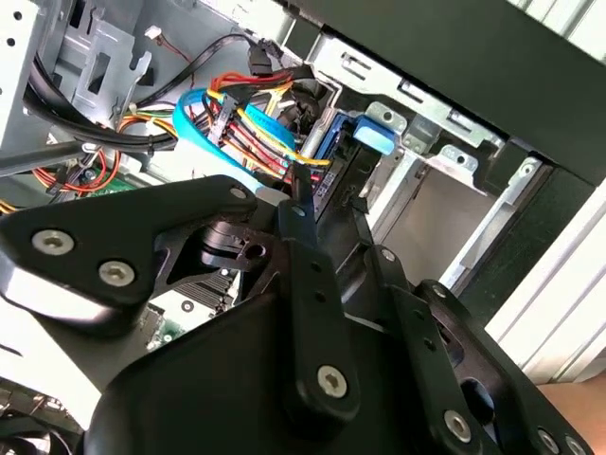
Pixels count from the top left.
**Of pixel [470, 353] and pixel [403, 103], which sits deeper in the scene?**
pixel [403, 103]

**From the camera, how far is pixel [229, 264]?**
4.4 inches

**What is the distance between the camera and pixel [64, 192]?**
12.2 inches

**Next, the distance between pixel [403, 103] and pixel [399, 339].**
3.7 inches

